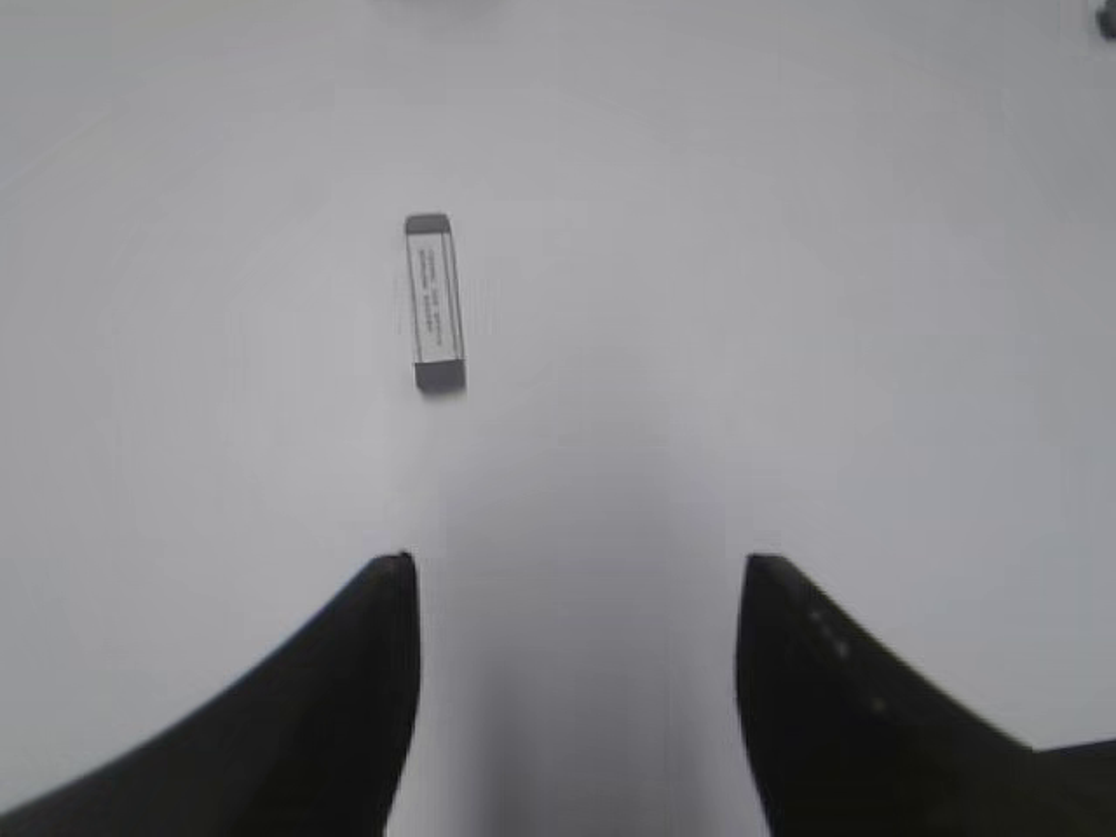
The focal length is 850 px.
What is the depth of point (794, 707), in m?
0.095
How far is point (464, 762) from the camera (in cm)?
23.9
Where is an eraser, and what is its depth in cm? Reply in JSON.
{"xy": [436, 306], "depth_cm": 26.2}
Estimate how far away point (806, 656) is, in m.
0.091
